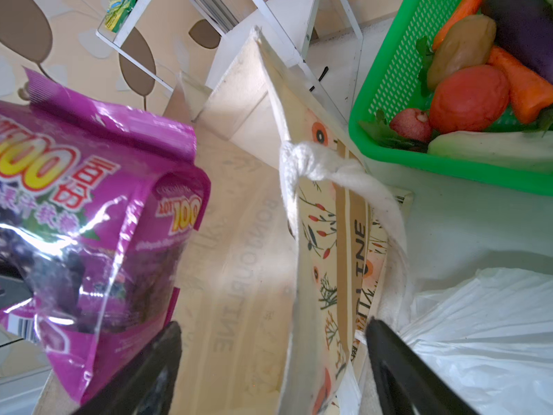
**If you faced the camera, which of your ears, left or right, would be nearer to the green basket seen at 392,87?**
left

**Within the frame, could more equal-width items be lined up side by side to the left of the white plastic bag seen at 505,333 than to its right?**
yes

